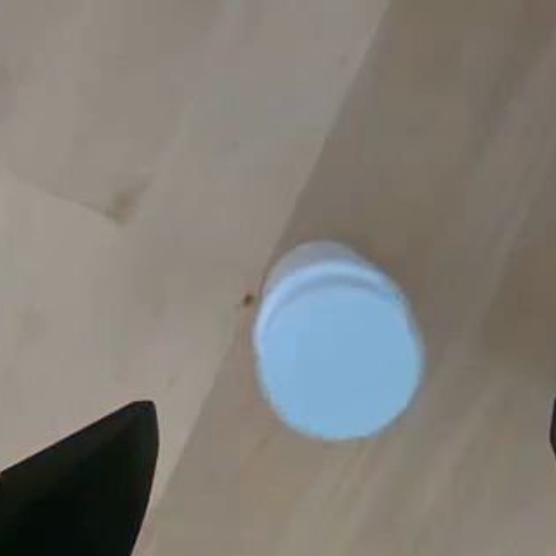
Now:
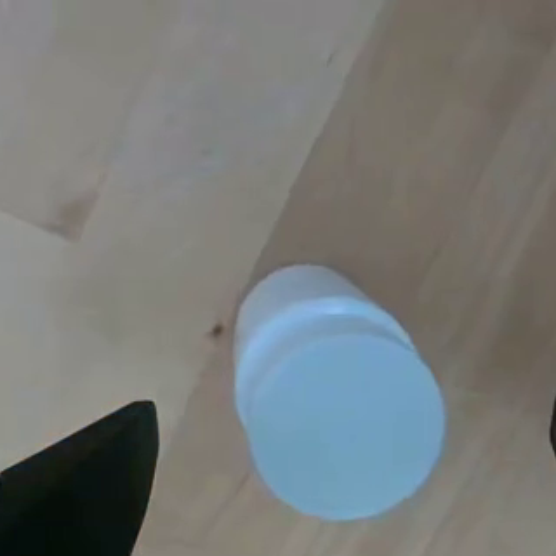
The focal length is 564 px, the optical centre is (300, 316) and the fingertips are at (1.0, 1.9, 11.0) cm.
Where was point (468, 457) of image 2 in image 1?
[473, 419]
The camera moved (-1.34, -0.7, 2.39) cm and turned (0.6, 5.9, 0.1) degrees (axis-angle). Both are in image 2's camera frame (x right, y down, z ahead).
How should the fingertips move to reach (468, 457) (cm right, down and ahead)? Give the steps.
Same point in image 1: (473, 419)
Lens distortion: small
With the camera's turn undone = (473, 419) rotated by (-0.6, -5.9, -0.1) degrees = (412, 422)
Disparity in x = 412 − 468 = -56 px
Pixels from centre = 412 − 300 = 112 px
Depth = (focal length × move right − pixels from centre × move ahead) / disparity = (564 × (-1.34) − 112 × 2.39) / (-56) = (-755.76 − 267.68) / (-56) = -1023.44 / (-56) = 18.3 cm
Right of the camera = (x − centre x) × depth / focal length = (468 − 300) × 18.3 / 564 = 5.5 cm
Down from the camera = (y − centre y) × depth / focal length = (457 − 316) × 18.3 / 564 = 4.6 cm
Offset = (right, down, depth) − fingertips = (5.5, 4.6, 18.3) − (1.0, 1.9, 11.0) = (4.5, 2.7, 7.3) cm
Would the fingertips close on that exact spot? no
